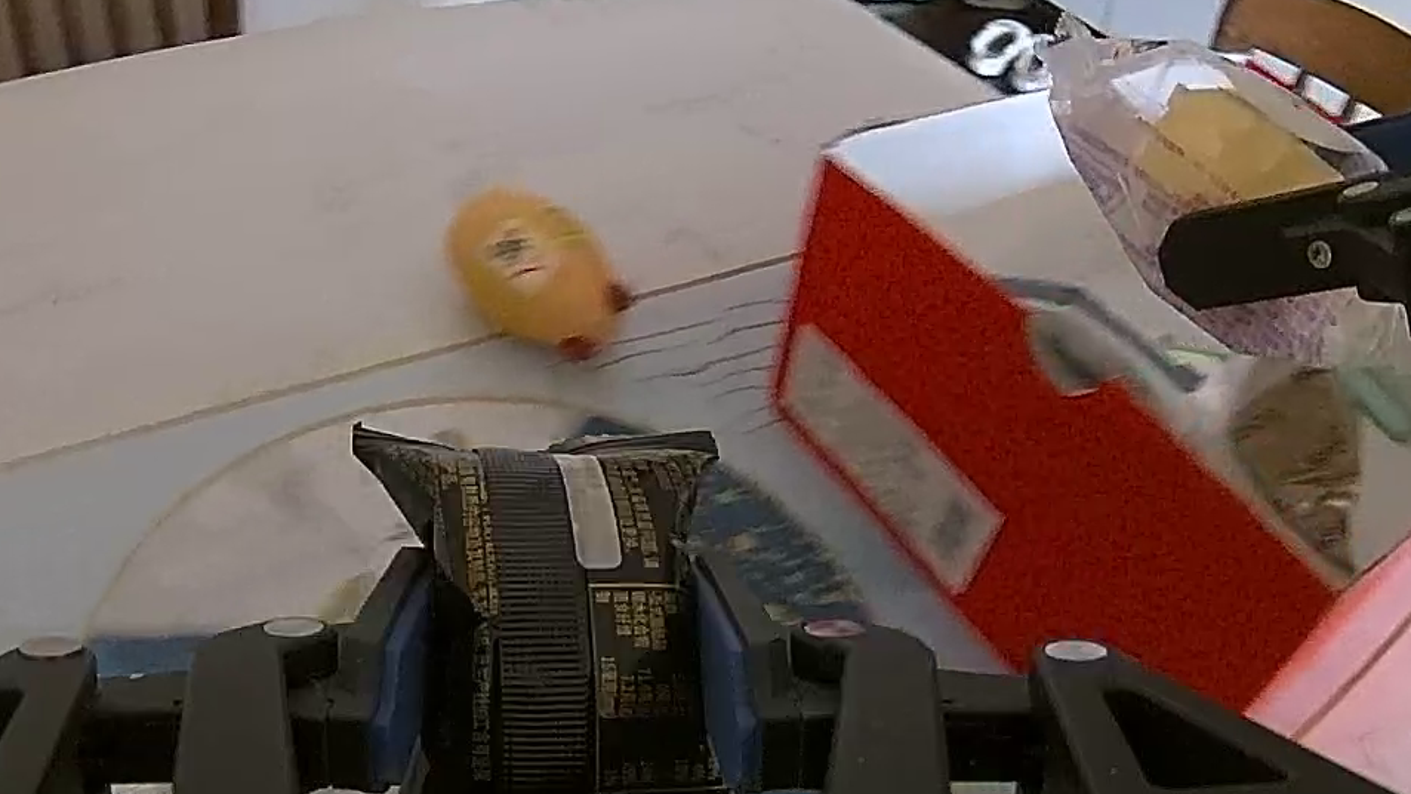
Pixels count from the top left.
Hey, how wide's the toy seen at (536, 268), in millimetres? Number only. 50
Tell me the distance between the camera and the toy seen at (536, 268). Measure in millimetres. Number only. 399
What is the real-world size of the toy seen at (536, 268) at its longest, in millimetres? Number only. 75
